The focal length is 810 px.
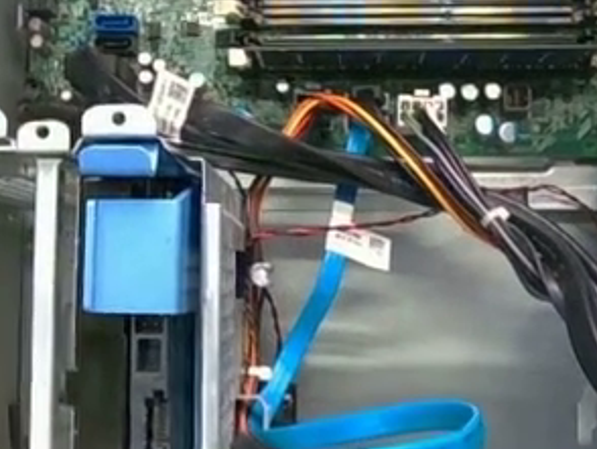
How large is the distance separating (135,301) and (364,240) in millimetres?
115

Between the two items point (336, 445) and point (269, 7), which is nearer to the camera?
point (336, 445)

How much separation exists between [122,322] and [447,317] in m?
0.183

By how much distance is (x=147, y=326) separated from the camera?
0.191 m

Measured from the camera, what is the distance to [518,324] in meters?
0.339

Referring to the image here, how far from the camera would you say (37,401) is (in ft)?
0.619

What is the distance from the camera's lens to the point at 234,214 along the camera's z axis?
253mm

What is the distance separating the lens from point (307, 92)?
0.304 metres

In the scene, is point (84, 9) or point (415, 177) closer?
point (415, 177)

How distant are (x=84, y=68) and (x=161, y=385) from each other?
14.4 cm

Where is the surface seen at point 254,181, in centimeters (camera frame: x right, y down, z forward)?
(-1.5, -1.5, 27.9)

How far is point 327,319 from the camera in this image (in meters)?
0.342

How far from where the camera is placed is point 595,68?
32.2cm

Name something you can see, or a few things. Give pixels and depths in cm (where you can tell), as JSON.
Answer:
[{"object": "disk", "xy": [153, 433], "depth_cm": 19.1}, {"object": "blue flat data cable", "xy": [362, 447]}]

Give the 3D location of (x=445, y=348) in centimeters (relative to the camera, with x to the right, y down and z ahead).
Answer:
(6.2, 5.2, 33.9)

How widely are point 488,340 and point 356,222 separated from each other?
0.094 m

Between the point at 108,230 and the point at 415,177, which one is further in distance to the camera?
the point at 415,177

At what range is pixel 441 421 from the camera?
0.205 metres
